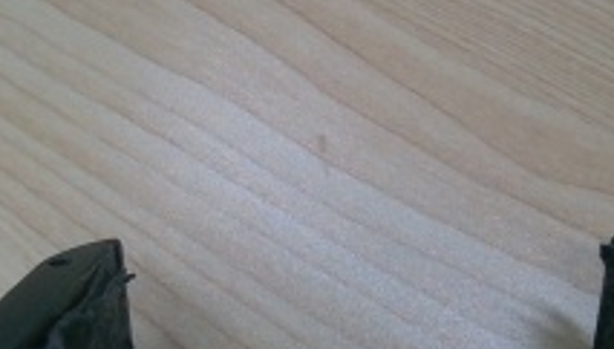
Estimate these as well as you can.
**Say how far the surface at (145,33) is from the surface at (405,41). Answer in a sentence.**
The distance separating the surface at (145,33) and the surface at (405,41) is roughly 5.8 cm.

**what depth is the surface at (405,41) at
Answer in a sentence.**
In camera coordinates, the surface at (405,41) has a depth of 14.3 cm.

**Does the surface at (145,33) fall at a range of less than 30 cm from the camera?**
Yes.

